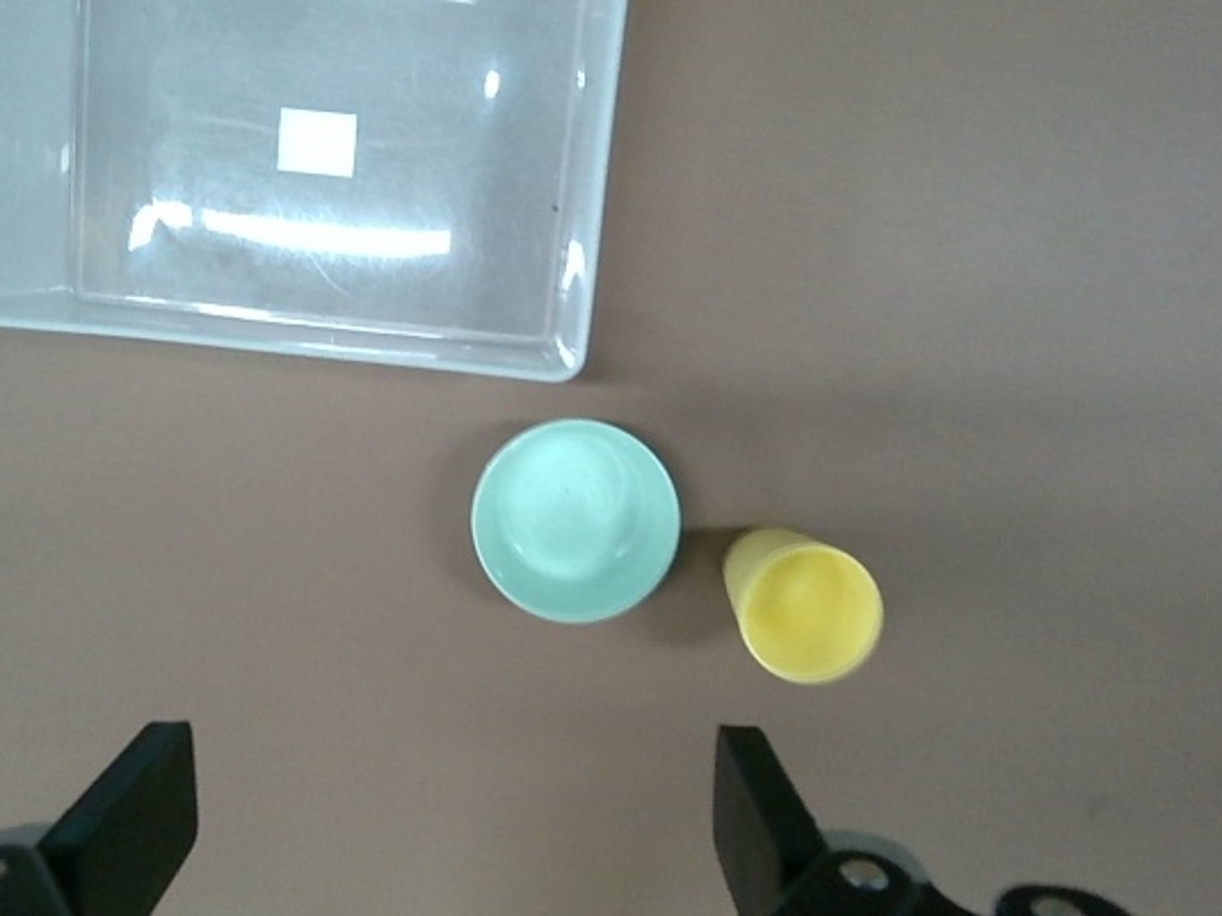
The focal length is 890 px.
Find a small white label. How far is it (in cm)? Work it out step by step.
Location: (316, 138)
Opposite edges: (280, 139), (355, 146)
Span in pixels = √((355 - 280)² + (146 - 139)²) = 75 px
True span ≈ 4.5 cm
Depth = focal length · true span / span in pixels = 890 · 4.5 / 75 = 53.4 cm
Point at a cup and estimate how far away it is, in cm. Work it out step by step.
Location: (805, 599)
Opposite edges: (781, 528), (832, 680)
Span in pixels = √((832 - 781)² + (680 - 528)²) = 160 px
True span ≈ 8.9 cm
Depth = focal length · true span / span in pixels = 890 · 8.9 / 160 = 49.5 cm
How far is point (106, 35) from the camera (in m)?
0.513
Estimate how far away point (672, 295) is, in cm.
53.4
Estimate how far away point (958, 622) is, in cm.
56.3
